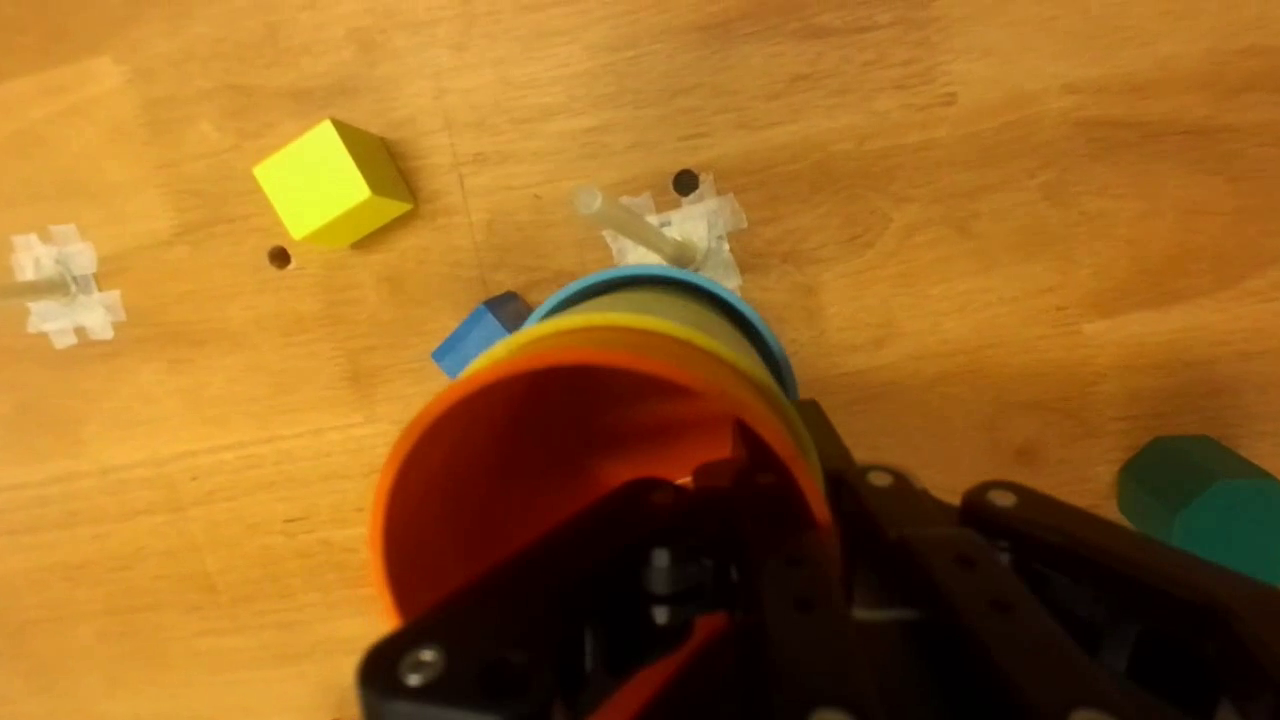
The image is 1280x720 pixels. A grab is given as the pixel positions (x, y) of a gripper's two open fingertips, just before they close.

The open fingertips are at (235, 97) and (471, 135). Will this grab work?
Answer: No

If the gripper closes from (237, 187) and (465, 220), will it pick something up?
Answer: Yes

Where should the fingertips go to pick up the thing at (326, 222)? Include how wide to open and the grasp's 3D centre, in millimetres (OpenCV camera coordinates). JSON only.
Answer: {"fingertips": [[310, 73], [386, 292]], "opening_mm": 80, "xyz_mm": [-106, -64, 265]}

